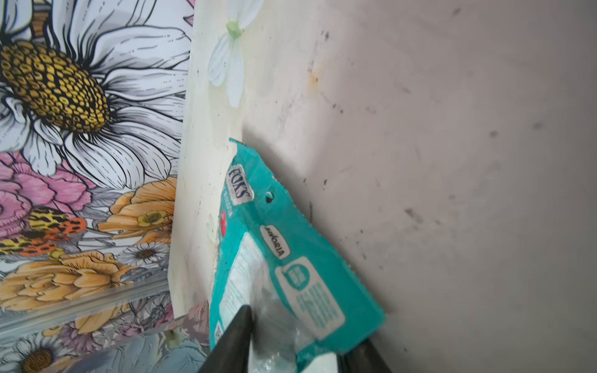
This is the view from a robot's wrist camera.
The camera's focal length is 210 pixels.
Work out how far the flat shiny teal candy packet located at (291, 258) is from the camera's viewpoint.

8.3 cm.

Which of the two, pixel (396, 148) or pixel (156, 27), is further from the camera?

Pixel (156, 27).

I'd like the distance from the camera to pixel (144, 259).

55.2 cm.

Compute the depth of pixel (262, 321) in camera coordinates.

8.0 cm.

